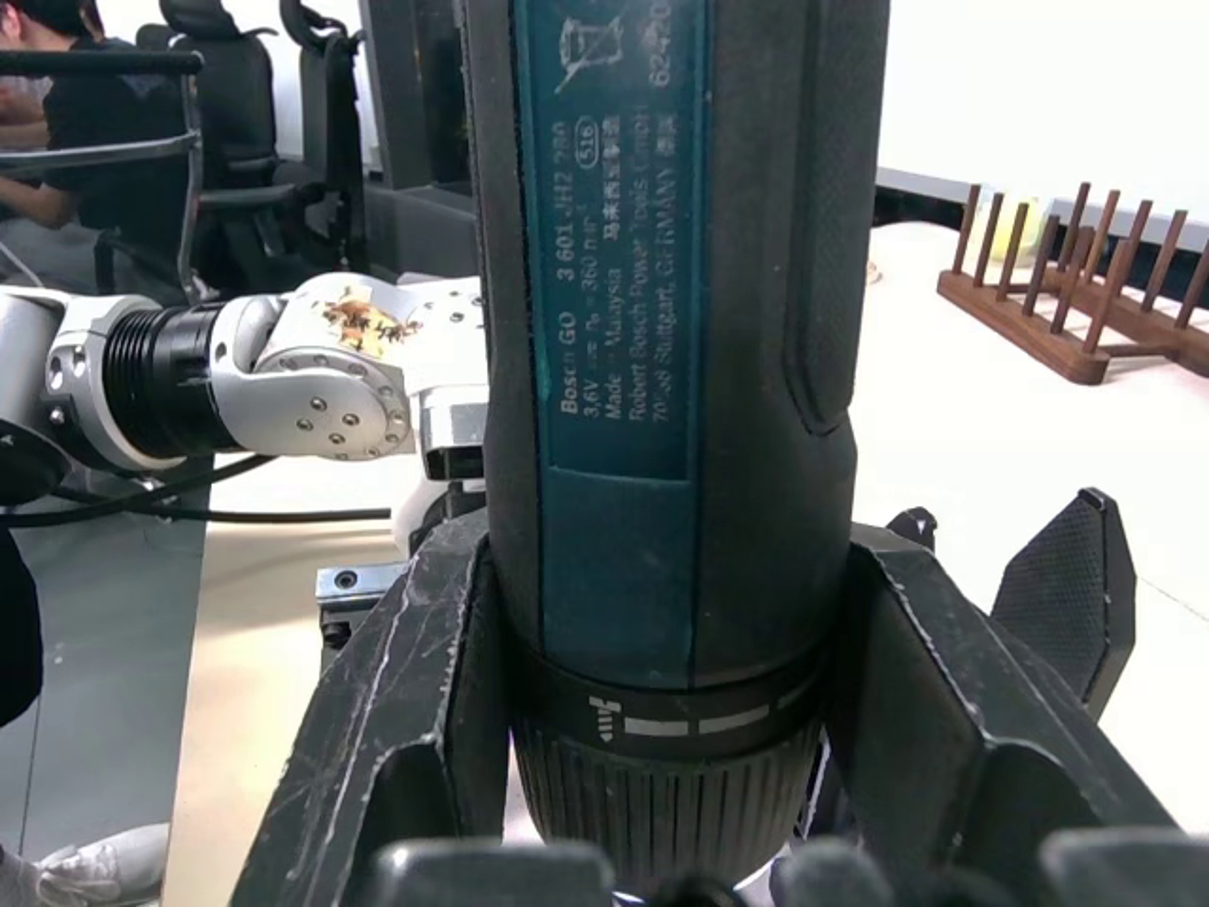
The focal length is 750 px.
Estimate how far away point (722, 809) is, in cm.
7.7
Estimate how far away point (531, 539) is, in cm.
6.8
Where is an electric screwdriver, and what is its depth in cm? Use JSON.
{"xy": [677, 150], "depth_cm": 5.7}
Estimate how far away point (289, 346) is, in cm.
24.5
